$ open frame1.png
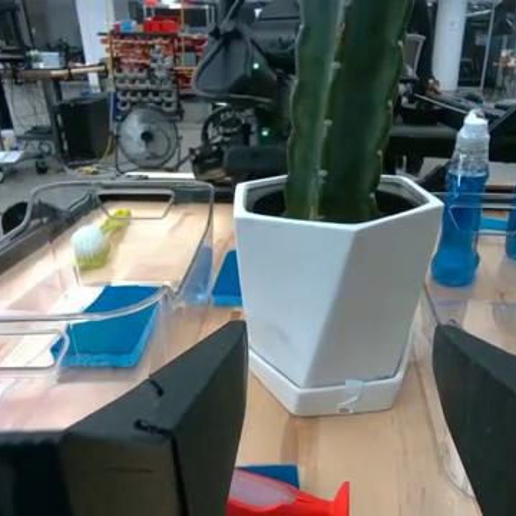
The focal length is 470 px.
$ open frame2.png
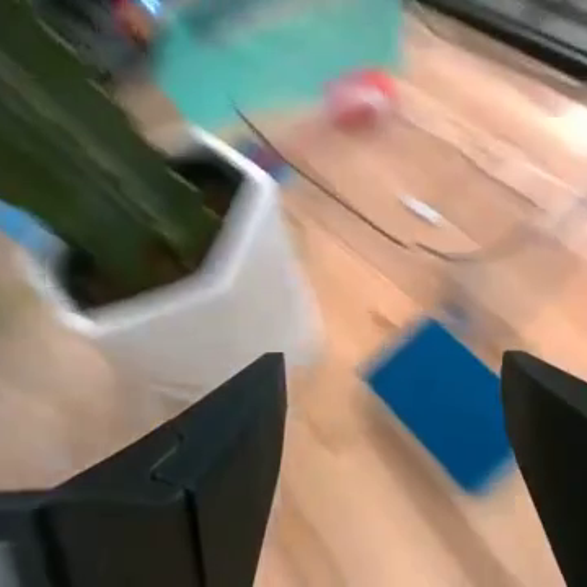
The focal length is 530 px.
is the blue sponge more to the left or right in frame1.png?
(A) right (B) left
B
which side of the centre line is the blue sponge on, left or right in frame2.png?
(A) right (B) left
A
